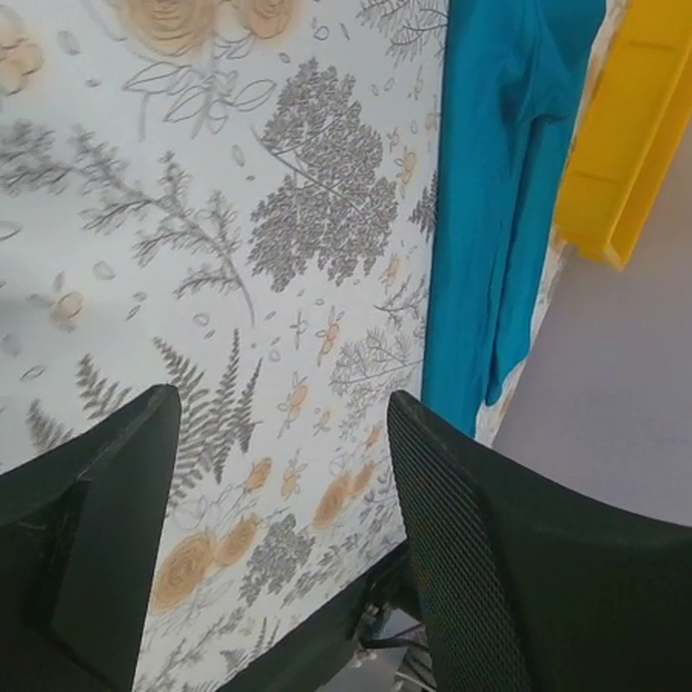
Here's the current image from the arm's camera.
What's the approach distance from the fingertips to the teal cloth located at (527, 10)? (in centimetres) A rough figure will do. 27 centimetres
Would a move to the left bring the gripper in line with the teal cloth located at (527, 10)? no
